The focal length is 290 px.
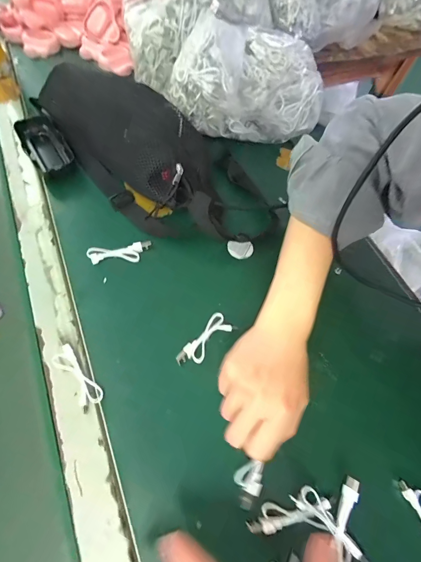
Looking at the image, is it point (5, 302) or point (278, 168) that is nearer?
point (5, 302)

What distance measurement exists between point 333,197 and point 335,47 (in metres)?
0.584

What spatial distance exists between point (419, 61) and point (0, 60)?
3.132ft

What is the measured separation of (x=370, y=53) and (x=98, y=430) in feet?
3.012

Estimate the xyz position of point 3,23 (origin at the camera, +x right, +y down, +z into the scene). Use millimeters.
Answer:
(-371, -461, 511)

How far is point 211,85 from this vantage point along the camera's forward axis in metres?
0.376

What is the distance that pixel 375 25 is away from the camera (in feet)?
2.354

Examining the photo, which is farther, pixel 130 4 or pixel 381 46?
pixel 381 46

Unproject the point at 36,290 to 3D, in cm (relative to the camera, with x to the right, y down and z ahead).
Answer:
(-19.8, 1.1, 32.4)

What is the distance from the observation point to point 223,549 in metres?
0.251

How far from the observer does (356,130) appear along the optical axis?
27.1 centimetres

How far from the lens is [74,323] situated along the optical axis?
0.317m

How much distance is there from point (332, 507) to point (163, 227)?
33.9cm

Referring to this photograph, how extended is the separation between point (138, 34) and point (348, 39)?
19.52 inches

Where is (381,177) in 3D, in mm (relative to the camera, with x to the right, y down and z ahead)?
(169, -102, 282)

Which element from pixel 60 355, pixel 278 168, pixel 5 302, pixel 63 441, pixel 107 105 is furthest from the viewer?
pixel 278 168

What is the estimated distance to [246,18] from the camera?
45.9 cm

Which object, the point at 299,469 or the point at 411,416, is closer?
the point at 299,469

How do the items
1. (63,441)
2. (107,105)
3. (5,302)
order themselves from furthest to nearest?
(107,105) > (5,302) > (63,441)

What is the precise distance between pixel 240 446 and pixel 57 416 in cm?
17.7

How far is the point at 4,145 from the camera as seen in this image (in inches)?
16.34

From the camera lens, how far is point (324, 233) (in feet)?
0.942

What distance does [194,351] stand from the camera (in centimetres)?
30.6
